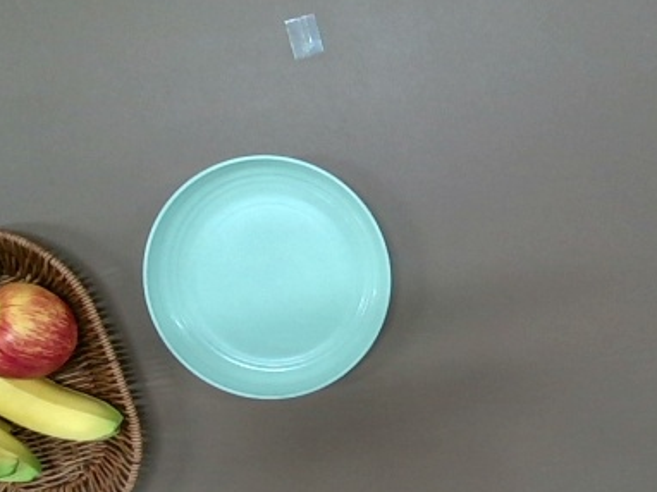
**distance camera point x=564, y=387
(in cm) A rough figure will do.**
The depth is 55 cm.

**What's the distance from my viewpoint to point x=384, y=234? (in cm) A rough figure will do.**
Looks like 55 cm.

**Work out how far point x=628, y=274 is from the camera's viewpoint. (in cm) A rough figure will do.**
Around 53 cm.

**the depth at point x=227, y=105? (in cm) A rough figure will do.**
That's 54 cm.

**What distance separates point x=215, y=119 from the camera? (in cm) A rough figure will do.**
It's roughly 54 cm from the lens.

